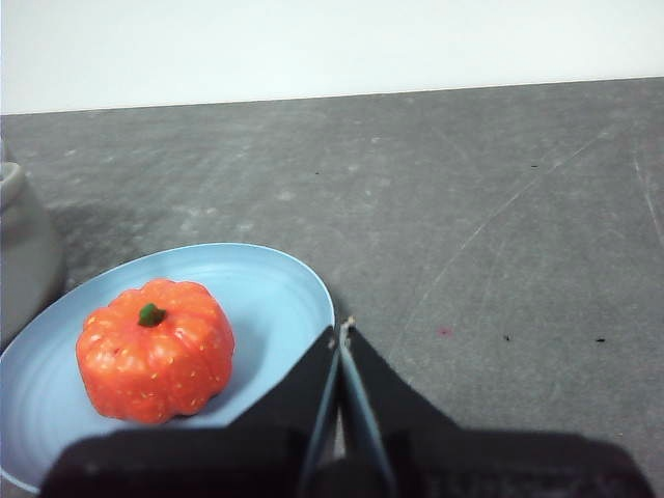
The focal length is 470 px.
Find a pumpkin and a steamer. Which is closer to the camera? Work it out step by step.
Pumpkin: at (156, 352), depth ≈ 22.8 cm
Steamer: at (21, 250), depth ≈ 29.5 cm
Compare the depths: 22.8 < 29.5
Closer: pumpkin
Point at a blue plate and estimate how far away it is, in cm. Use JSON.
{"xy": [280, 289], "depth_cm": 33.4}
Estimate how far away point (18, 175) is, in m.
0.261
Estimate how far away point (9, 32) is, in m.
0.772
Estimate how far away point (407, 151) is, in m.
0.537
